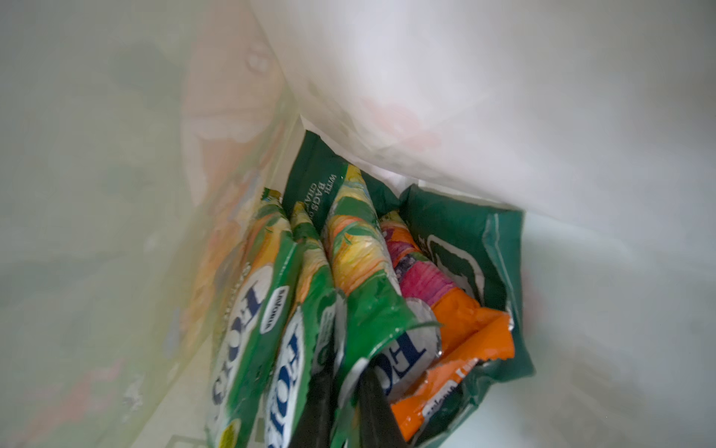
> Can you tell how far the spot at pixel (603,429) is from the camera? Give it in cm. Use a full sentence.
The spot at pixel (603,429) has a depth from the camera of 11.7 centimeters.
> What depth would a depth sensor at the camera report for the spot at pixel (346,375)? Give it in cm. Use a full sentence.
The spot at pixel (346,375) appears at a camera distance of 8.6 centimeters.
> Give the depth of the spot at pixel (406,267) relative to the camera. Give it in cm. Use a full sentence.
By my estimate, the spot at pixel (406,267) is 16.4 centimeters from the camera.
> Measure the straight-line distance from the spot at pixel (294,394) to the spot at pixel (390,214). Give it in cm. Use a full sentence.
The spot at pixel (390,214) lies at a distance from the spot at pixel (294,394) of about 15.5 centimeters.
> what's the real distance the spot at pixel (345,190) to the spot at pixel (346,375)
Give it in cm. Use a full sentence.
distance from the spot at pixel (345,190) to the spot at pixel (346,375) is roughly 14.5 centimeters
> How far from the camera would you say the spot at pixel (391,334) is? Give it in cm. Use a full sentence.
Relative to the camera, the spot at pixel (391,334) sits at a depth of 9.0 centimeters.
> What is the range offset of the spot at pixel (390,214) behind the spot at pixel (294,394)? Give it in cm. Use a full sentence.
How much farther the spot at pixel (390,214) is than the spot at pixel (294,394) from the camera: 12.1 centimeters.
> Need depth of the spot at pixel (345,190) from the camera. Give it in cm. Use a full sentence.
By my estimate, the spot at pixel (345,190) is 20.6 centimeters from the camera.
